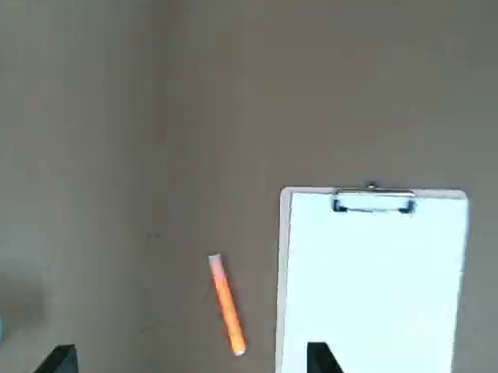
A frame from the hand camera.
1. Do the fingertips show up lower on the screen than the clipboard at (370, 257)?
Yes.
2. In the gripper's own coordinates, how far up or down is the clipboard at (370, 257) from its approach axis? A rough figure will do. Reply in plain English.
You'd move 4 cm down.
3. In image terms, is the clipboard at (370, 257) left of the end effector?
no
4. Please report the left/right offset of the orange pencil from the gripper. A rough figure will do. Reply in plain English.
Roughly 3 cm right.
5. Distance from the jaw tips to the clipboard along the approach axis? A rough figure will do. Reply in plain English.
Looks like 32 cm.
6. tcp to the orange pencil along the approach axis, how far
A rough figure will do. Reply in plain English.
33 cm forward.
